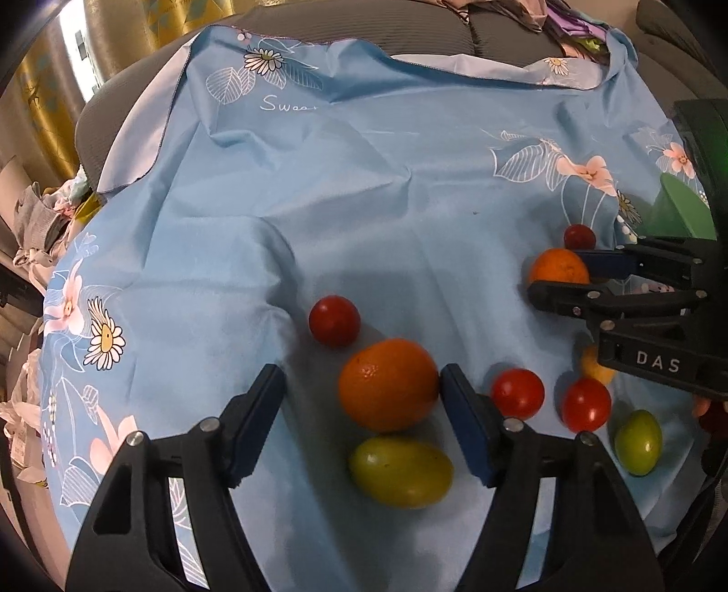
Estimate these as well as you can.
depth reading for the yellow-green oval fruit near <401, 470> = 94 millimetres
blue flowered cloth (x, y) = <364, 182>
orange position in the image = <388, 384>
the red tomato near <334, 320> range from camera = 140 millimetres
